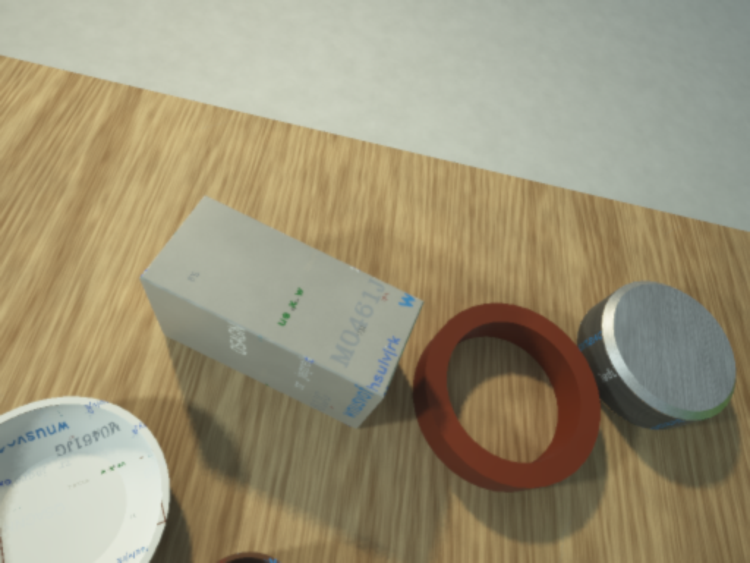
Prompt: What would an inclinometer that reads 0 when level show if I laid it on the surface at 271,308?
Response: 0 degrees.

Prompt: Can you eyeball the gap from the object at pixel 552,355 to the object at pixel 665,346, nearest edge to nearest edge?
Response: 9 millimetres.

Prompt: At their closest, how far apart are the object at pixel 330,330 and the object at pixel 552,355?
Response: 17 millimetres.

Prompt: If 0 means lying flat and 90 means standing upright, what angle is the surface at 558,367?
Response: 90 degrees.

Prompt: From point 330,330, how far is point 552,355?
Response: 145 millimetres.

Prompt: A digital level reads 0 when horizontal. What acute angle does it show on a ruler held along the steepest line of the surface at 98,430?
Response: 39 degrees.

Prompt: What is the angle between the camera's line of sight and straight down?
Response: 30 degrees.

